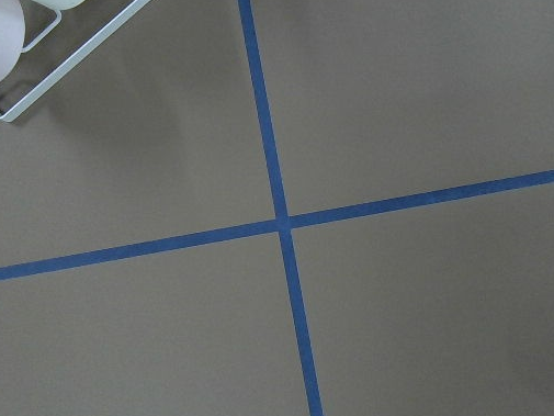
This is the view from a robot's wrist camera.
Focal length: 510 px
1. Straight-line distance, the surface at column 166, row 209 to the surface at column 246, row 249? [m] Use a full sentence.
From the surface at column 166, row 209 to the surface at column 246, row 249 it is 0.073 m.
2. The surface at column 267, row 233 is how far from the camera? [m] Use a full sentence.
By my estimate, the surface at column 267, row 233 is 0.413 m from the camera.
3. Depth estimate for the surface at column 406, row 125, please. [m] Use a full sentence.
The surface at column 406, row 125 appears at a camera distance of 0.411 m.
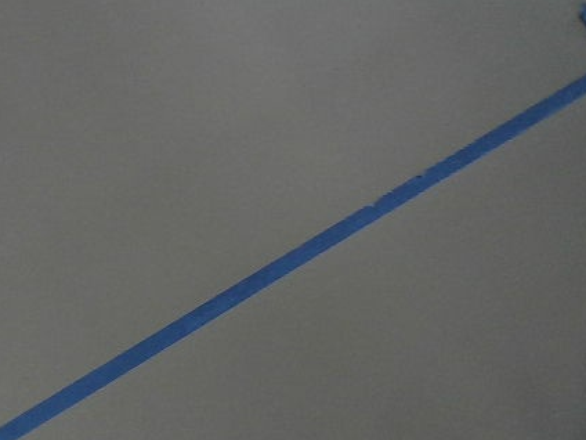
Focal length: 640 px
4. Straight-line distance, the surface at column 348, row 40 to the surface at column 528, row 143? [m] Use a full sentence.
From the surface at column 348, row 40 to the surface at column 528, row 143 it is 0.118 m.
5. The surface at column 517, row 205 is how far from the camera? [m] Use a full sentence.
By my estimate, the surface at column 517, row 205 is 0.372 m from the camera.
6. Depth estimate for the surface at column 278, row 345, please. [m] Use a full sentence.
The surface at column 278, row 345 appears at a camera distance of 0.351 m.
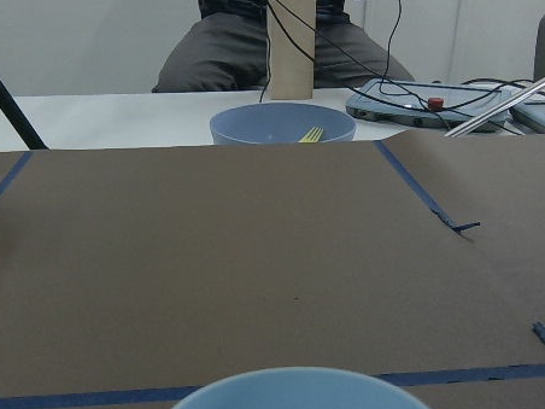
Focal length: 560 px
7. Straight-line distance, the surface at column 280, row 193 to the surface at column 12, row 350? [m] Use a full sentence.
From the surface at column 280, row 193 to the surface at column 12, row 350 it is 0.283 m.
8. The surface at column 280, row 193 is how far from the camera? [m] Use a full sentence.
By my estimate, the surface at column 280, row 193 is 0.535 m from the camera.
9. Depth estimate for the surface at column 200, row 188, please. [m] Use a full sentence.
The surface at column 200, row 188 appears at a camera distance of 0.544 m.
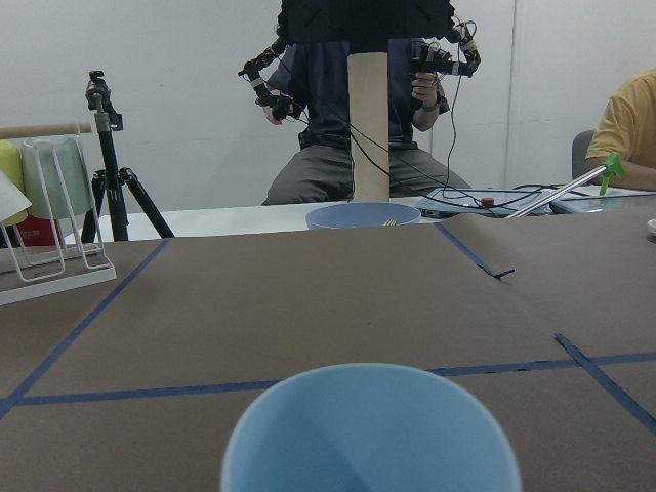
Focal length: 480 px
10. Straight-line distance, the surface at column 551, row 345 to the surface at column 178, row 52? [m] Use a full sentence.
From the surface at column 551, row 345 to the surface at column 178, row 52 it is 2.366 m.
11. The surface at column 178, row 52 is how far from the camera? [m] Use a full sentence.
By my estimate, the surface at column 178, row 52 is 2.302 m from the camera.
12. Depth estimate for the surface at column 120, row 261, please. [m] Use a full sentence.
The surface at column 120, row 261 appears at a camera distance of 0.616 m.
